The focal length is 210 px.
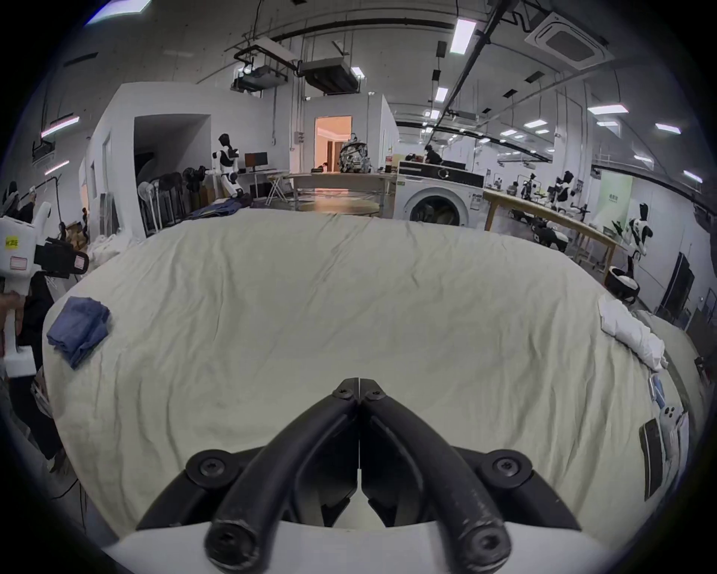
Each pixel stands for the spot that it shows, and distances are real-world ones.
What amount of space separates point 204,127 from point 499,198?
18.480ft

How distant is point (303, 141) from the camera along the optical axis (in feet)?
17.528

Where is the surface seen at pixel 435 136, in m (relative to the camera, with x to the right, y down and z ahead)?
(2.697, -5.256, 5.933)

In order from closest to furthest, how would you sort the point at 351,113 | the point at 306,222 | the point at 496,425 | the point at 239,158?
the point at 496,425 < the point at 306,222 < the point at 239,158 < the point at 351,113

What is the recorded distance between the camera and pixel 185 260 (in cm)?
45.6

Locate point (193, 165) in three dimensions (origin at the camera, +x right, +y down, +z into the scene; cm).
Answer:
(-393.0, -290.2, 350.4)

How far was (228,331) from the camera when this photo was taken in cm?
28.1

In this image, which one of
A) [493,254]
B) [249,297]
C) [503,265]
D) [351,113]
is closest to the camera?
[249,297]

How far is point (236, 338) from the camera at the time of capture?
0.890 feet

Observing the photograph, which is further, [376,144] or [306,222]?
[376,144]

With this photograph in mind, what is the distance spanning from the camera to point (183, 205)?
341.1 centimetres

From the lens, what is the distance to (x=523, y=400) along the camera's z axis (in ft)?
0.637

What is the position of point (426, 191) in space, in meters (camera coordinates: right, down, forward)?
(0.443, -0.622, 1.251)

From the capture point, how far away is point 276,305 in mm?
341

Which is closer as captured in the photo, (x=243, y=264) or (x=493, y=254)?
(x=243, y=264)

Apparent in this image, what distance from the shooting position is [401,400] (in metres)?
0.215

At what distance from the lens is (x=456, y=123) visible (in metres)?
5.463

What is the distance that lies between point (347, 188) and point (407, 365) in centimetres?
151.8

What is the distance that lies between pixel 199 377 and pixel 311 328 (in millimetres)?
176

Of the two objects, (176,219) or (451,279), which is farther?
(176,219)

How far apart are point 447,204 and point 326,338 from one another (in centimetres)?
134.3

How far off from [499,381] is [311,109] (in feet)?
23.898

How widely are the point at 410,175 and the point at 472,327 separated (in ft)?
3.961
